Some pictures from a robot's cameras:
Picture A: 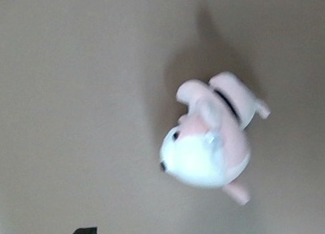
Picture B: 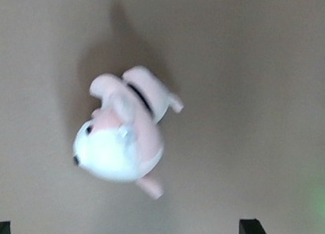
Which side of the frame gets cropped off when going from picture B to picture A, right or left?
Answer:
right
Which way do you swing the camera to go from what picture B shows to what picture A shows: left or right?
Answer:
left
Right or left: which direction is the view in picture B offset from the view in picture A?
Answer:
right
